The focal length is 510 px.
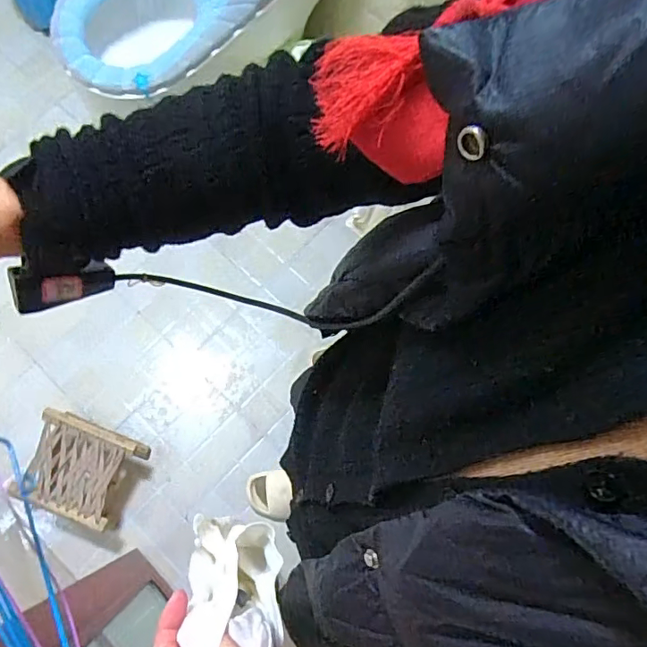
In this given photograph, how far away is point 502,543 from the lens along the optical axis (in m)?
0.19

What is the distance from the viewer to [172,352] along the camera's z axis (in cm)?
143.8

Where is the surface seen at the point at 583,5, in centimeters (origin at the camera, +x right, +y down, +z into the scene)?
(7.0, -8.7, 16.7)

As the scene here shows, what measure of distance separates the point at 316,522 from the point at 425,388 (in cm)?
19.4

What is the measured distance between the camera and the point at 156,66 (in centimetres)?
117.8

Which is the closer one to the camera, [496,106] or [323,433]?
[496,106]

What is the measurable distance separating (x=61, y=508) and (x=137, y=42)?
1294 mm

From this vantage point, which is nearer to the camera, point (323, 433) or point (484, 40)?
point (484, 40)

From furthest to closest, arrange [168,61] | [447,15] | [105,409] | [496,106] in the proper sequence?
[105,409], [168,61], [447,15], [496,106]

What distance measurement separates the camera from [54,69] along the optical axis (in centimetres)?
159.6

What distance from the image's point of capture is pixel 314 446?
0.45 meters

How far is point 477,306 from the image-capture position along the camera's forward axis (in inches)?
9.11

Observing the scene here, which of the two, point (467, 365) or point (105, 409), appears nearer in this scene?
point (467, 365)

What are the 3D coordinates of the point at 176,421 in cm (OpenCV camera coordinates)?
(-41.2, 27.7, 135.8)

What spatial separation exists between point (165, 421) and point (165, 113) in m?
1.17

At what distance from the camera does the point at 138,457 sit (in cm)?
128.6

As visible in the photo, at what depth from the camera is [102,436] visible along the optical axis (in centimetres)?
116.1

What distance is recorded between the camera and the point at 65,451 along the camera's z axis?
1.14m

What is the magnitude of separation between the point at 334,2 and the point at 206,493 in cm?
135.1

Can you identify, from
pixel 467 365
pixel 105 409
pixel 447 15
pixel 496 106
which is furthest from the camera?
pixel 105 409

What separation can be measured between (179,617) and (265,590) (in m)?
0.16

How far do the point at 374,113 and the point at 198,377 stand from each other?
128.3 centimetres

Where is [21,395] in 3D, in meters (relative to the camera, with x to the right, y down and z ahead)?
(-0.794, 0.191, 1.226)
